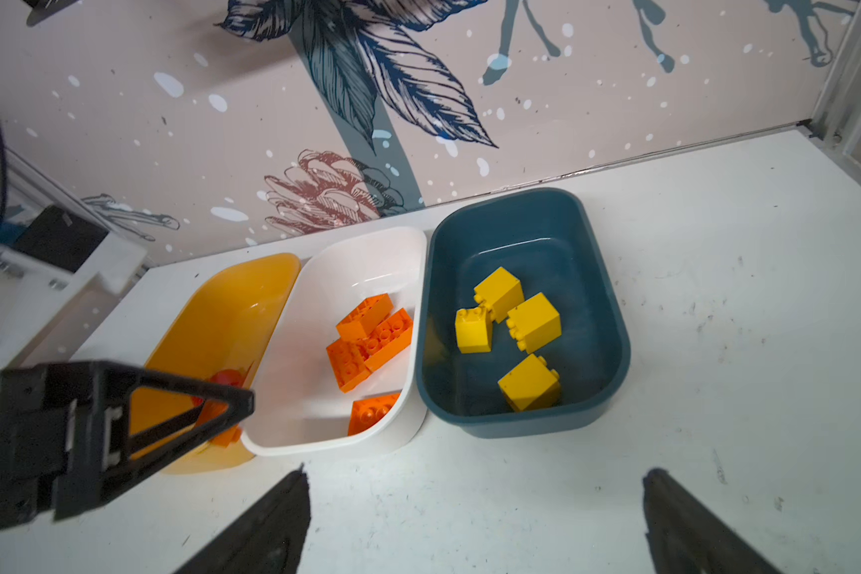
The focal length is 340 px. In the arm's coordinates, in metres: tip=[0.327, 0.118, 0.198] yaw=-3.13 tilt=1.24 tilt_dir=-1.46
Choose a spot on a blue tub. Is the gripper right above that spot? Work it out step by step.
Blue tub: at (616, 332)
Spot straight below the gripper: (550, 569)
Error right in the image: about 0.074 m
Error up in the image: about 0.122 m
Image right, in the arm's axes = (cos(yaw), sin(yaw)) = (cos(-3.13), sin(-3.13)) = (-1.000, -0.012)
Image up, in the arm's axes = (-sin(yaw), cos(yaw)) = (0.012, -1.000)
Move = error right * image right + error up * image up = 0.074 * (-1.000, -0.012) + 0.122 * (0.012, -1.000) = (-0.073, -0.123) m
New position = tip + move = (0.327, 0.118) + (-0.073, -0.123) = (0.254, -0.005) m
Length of the move = sqrt((-0.073)^2 + (-0.123)^2) = 0.143 m
Lined up (within 0.02 m)? 0.143 >= 0.02, so no
